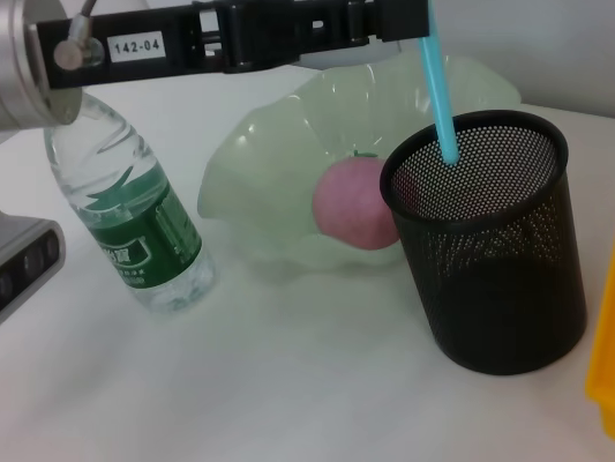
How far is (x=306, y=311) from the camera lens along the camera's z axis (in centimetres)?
43.1

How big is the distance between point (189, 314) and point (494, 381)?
208 millimetres

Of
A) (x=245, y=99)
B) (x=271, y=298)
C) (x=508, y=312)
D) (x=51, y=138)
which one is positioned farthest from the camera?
(x=245, y=99)

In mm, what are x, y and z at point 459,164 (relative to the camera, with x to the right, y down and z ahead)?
(78, -34, 357)

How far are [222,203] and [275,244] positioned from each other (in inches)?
1.81

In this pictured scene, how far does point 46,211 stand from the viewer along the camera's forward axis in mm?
649

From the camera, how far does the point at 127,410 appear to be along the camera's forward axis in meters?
0.417

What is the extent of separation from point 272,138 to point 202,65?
27.7cm

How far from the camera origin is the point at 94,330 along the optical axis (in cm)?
48.7

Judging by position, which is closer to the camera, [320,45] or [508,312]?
[320,45]

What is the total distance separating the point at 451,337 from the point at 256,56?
0.176m

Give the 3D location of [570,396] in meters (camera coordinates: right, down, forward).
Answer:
(0.122, 0.077, 0.329)

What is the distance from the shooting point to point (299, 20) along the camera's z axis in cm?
25.8

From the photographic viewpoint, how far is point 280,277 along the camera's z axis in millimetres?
464

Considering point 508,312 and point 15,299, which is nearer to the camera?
point 15,299

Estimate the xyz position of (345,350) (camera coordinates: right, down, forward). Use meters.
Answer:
(0.022, 0.068, 0.396)

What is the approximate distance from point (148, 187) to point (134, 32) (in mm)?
179

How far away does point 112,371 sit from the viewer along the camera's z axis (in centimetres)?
44.8

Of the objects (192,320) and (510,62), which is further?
(510,62)

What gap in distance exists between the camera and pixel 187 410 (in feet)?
1.317

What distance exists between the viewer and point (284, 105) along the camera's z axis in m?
0.538

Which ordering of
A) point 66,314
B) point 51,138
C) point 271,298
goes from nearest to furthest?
point 51,138, point 271,298, point 66,314

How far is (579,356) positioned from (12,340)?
38.5 cm
